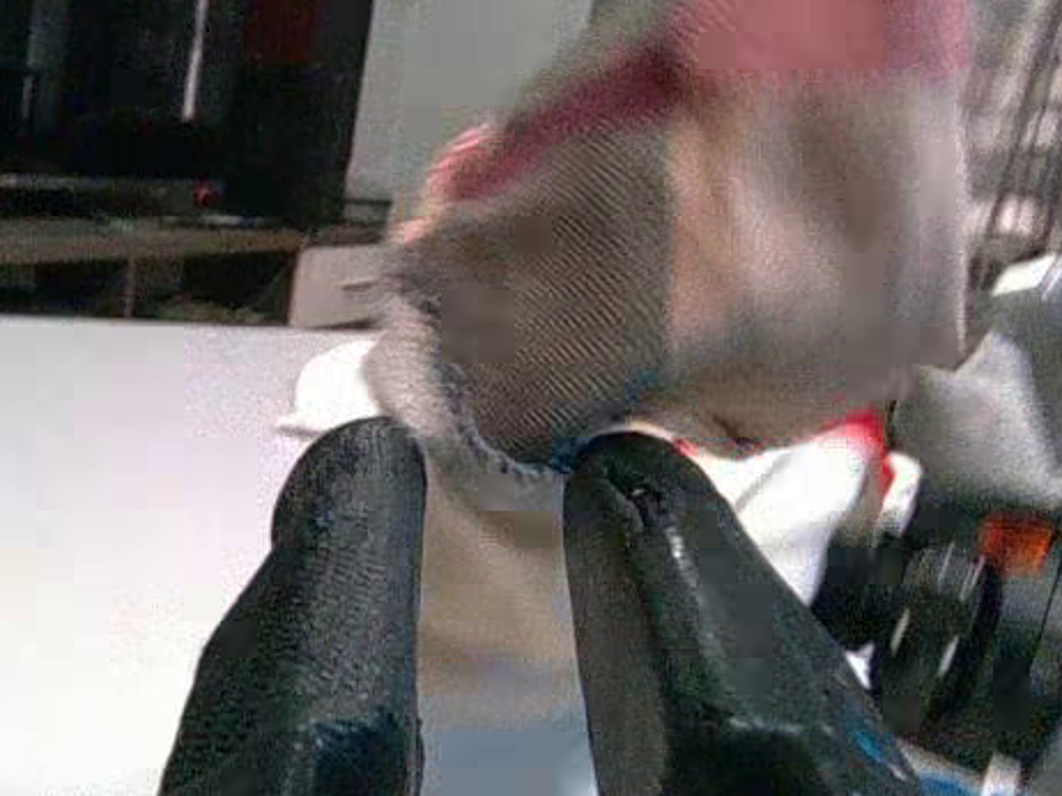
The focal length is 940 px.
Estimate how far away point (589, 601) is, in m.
0.09
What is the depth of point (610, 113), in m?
0.09
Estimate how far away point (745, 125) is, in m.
0.08
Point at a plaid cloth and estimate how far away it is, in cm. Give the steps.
Position in the image: (697, 240)
Opposite edges: (426, 445), (966, 53)
Apparent size = √((966 - 426)² + (445 - 53)²) = 667 px
Real size ≈ 5.9 cm
Depth = focal length × real size / apparent size = 940 × 5.9 / 667 = 8.3 cm
